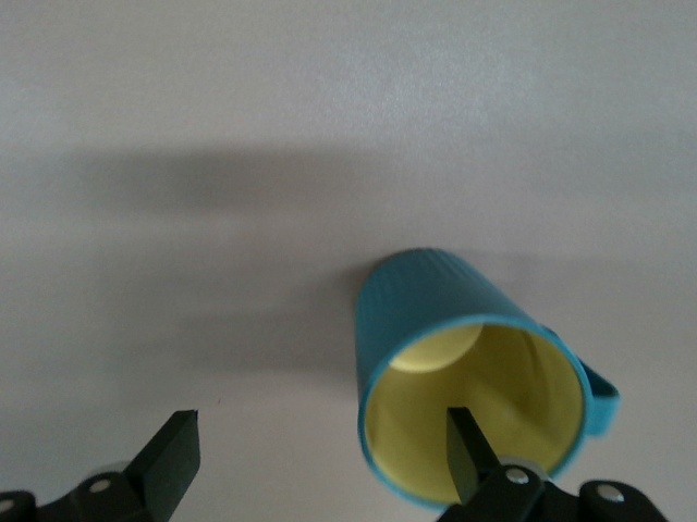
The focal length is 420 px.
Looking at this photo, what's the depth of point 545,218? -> roughly 8.6 inches
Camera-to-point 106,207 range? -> roughly 8.2 inches
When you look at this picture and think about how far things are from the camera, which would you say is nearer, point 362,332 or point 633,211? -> point 362,332
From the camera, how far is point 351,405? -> roughly 9.7 inches
